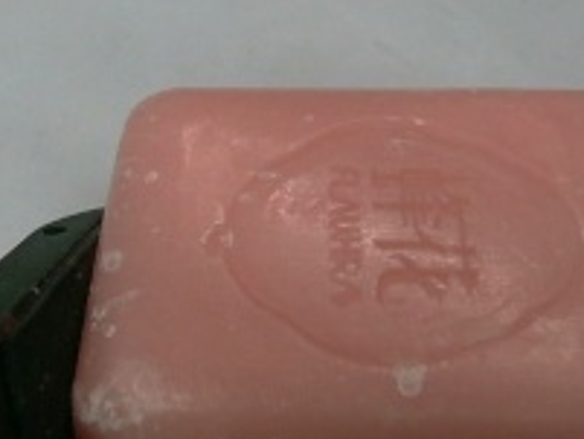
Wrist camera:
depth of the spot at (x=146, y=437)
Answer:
6.7 cm or so.
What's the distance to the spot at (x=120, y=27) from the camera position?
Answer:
Roughly 13.6 cm.
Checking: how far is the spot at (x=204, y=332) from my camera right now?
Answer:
It's 7.1 cm away.
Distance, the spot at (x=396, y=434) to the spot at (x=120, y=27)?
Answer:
They're about 10.6 cm apart.
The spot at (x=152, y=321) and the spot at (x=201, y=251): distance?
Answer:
Best guess: 1.0 cm.
